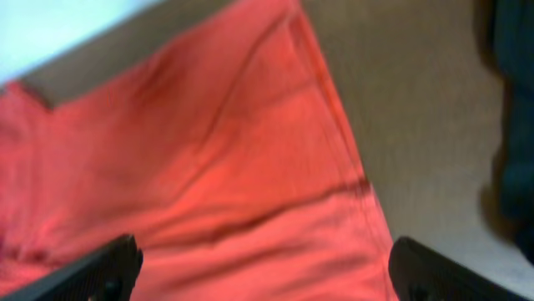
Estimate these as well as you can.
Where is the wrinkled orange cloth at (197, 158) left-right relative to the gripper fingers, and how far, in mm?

left by 85 mm

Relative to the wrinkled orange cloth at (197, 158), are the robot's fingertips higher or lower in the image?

lower

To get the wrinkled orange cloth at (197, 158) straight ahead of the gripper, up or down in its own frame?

down

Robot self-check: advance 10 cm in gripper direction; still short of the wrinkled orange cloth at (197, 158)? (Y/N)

Y

